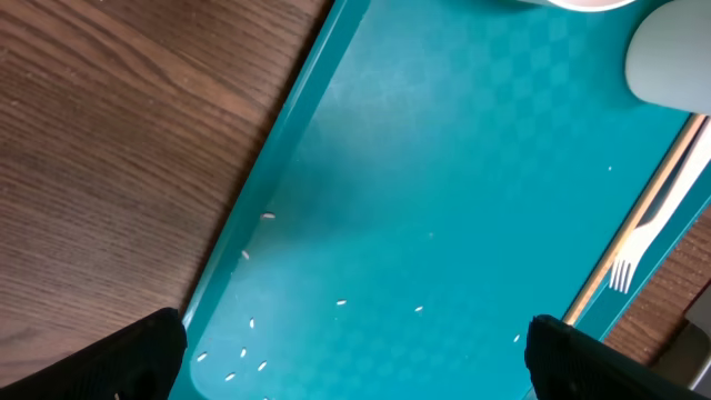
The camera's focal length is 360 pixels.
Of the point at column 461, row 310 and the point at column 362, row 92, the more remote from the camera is the point at column 461, row 310.
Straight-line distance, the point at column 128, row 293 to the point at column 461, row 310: 20.9 centimeters.
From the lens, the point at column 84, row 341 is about 19.7 centimeters away.
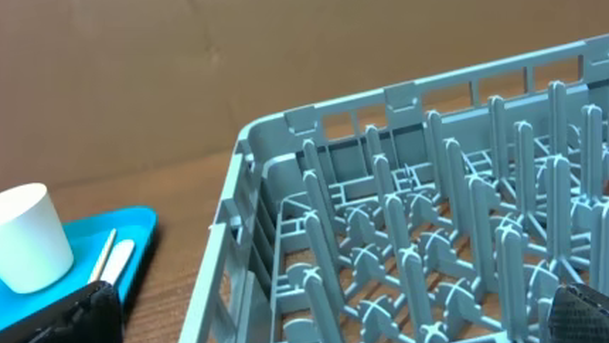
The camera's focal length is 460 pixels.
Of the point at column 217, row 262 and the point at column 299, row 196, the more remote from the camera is the point at column 299, row 196.
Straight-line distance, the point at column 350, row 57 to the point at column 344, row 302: 35.2 centimeters.
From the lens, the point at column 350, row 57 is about 58.4 centimeters away.
